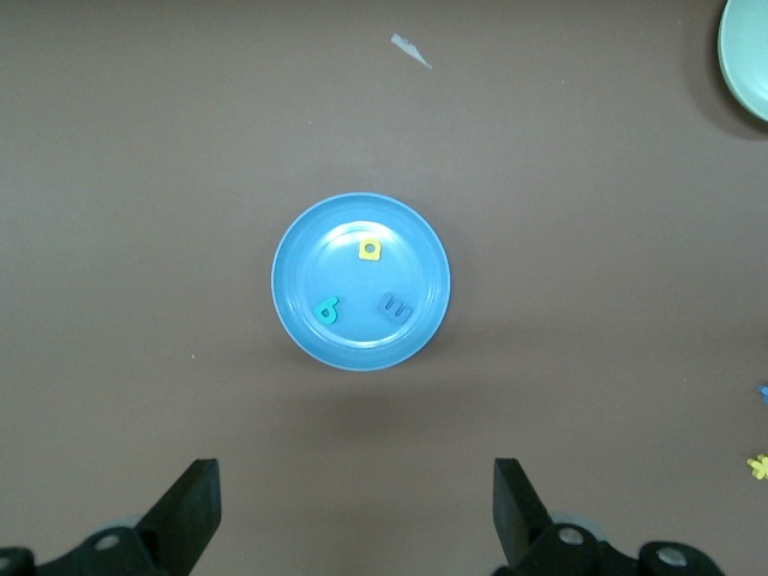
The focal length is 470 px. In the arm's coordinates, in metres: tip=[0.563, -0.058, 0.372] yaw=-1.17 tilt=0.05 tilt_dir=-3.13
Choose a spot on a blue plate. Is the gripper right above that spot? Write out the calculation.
Blue plate: at (361, 275)
Where the gripper would land: (385, 303)
Offset right in the image ~ -0.027 m
Offset up in the image ~ 0.032 m
Image right, in the arm's axes = (cos(yaw), sin(yaw)) = (cos(-1.17), sin(-1.17)) = (0.390, -0.921)
Image up, in the arm's axes = (-sin(yaw), cos(yaw)) = (0.921, 0.390)
Move = offset right * image right + offset up * image up = -0.027 * (0.390, -0.921) + 0.032 * (0.921, 0.390) = (0.019, 0.037) m
Goal = tip + move = (0.563, -0.058) + (0.019, 0.037) = (0.582, -0.021) m
Length of the move = sqrt(0.019**2 + 0.037**2) = 0.042 m
Lined up (within 0.02 m)? 0.042 >= 0.02, so no
